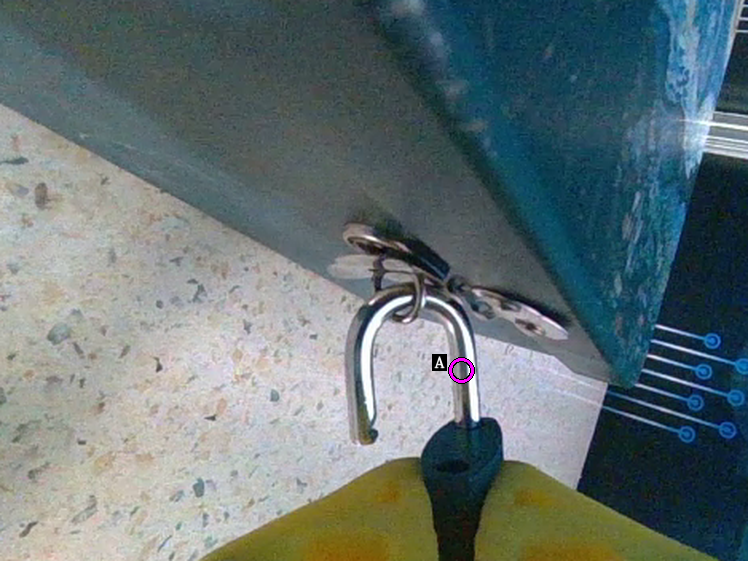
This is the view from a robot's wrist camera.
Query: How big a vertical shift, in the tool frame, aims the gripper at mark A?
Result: 15 millimetres up
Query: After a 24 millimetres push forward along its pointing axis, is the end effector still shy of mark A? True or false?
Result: false
